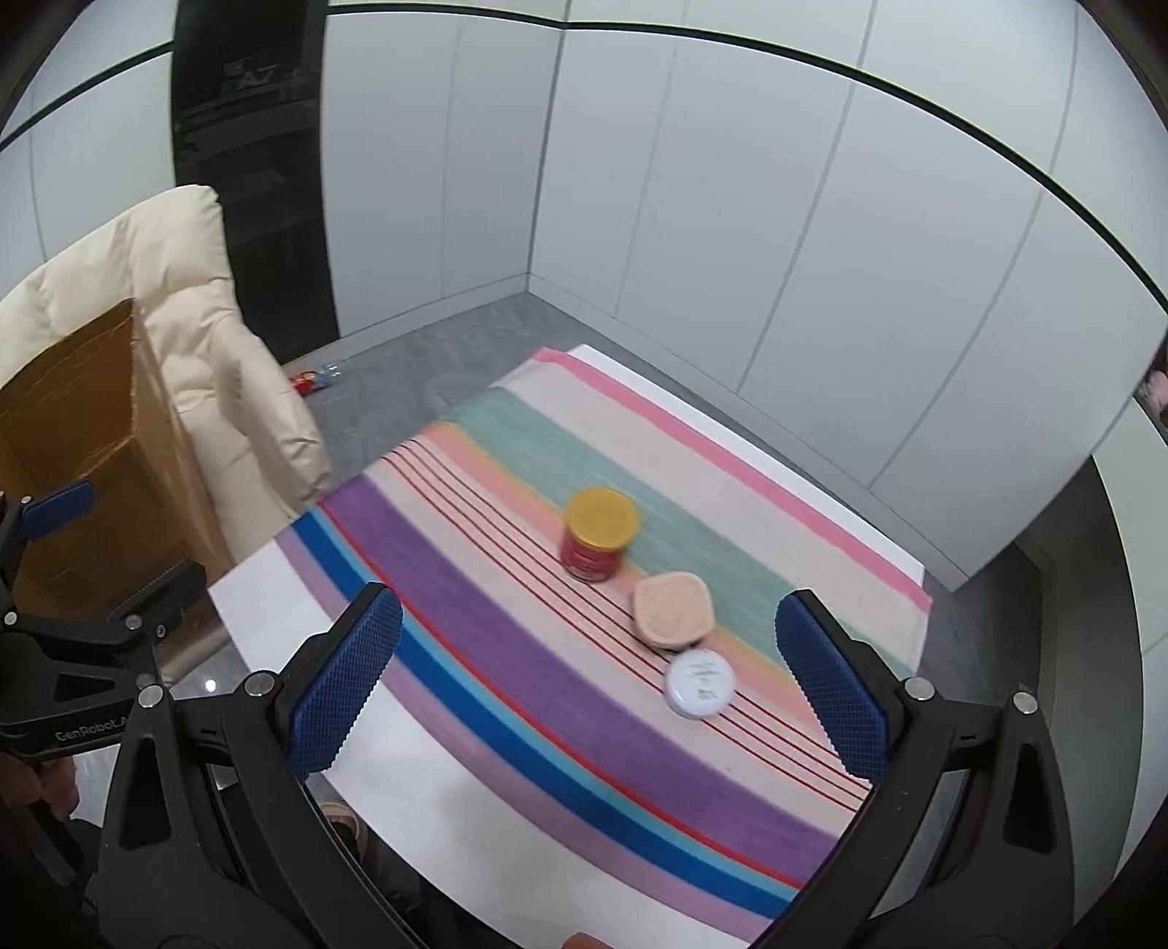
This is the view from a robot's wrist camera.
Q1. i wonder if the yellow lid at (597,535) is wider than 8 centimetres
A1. no

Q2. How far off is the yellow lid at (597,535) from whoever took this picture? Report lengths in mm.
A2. 328 millimetres

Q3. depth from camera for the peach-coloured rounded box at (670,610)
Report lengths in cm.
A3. 32.6 centimetres

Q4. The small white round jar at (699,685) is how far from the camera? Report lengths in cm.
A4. 30.1 centimetres

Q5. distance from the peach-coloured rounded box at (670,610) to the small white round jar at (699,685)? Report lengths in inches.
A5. 2.5 inches

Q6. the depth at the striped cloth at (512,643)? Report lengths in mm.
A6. 320 millimetres

